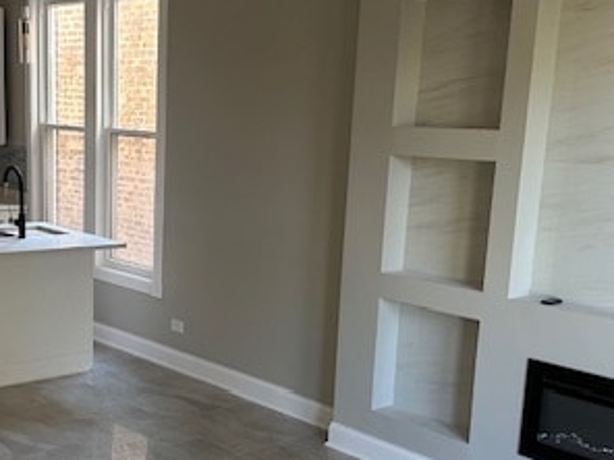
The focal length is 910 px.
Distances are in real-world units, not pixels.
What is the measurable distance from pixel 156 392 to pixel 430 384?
1.69m

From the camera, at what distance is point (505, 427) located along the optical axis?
3.83 meters

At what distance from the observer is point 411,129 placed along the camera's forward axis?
4.10 m

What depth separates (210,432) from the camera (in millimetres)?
4593

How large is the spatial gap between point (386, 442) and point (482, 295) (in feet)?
2.99

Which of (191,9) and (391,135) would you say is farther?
(191,9)

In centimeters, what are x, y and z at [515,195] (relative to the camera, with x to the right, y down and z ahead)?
(82, -13, 373)

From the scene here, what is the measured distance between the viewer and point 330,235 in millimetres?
4707

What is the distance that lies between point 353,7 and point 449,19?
0.56 m

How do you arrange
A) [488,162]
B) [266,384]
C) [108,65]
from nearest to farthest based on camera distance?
[488,162] → [266,384] → [108,65]

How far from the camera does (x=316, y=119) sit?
475 cm

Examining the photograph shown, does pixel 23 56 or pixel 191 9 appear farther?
pixel 191 9

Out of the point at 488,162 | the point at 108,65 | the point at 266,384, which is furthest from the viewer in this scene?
the point at 108,65

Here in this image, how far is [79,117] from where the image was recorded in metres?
6.51

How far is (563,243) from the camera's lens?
3802 mm

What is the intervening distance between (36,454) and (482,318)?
2.14m

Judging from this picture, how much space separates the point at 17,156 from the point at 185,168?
2.16m

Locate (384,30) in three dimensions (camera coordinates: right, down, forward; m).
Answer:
(0.34, -0.89, 4.21)

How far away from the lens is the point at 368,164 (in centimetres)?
428

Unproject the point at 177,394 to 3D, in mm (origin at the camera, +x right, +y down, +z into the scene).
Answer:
(-751, 954, 5172)

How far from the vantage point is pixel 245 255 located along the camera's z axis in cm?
517

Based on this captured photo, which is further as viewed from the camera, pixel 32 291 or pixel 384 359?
pixel 32 291

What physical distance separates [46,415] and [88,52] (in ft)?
8.67
